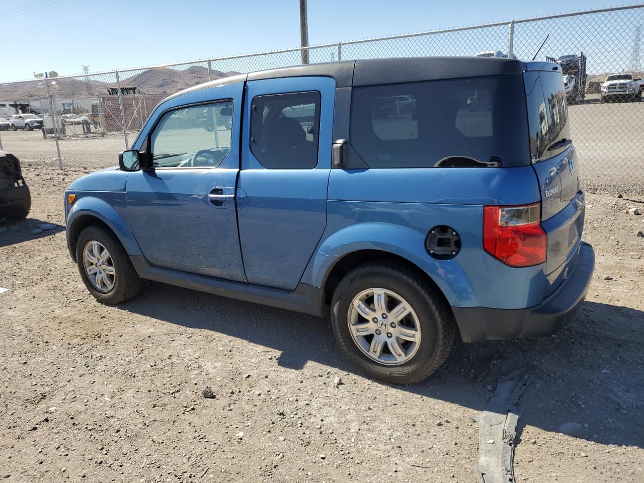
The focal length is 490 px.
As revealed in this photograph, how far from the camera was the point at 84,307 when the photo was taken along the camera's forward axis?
4.85m

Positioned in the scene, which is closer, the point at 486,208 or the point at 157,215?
the point at 486,208

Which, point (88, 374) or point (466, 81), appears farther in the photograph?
point (88, 374)

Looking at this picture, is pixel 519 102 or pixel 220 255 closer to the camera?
pixel 519 102

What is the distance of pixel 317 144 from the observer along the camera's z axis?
335cm

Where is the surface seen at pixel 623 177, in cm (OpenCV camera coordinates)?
(498, -106, 817)

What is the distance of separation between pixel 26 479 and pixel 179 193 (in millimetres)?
2180

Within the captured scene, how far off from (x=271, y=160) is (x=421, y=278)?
139 centimetres

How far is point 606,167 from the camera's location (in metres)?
9.12

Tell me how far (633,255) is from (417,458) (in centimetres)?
412

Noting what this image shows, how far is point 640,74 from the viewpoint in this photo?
284 inches

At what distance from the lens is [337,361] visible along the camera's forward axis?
11.9 feet

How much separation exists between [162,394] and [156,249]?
1.44 m

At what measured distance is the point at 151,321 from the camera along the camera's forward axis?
4484 millimetres

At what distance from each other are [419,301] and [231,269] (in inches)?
62.3

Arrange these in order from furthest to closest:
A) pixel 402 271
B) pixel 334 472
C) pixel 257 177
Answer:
pixel 257 177
pixel 402 271
pixel 334 472

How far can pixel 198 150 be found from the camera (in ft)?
13.6

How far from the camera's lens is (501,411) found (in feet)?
9.60

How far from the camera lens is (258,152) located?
365 cm

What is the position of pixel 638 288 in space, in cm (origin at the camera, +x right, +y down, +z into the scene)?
(293, 44, 457)

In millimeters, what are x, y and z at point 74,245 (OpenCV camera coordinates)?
(-2505, 43, 5008)

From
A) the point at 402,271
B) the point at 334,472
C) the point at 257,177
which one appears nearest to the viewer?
the point at 334,472

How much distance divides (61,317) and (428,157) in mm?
3721
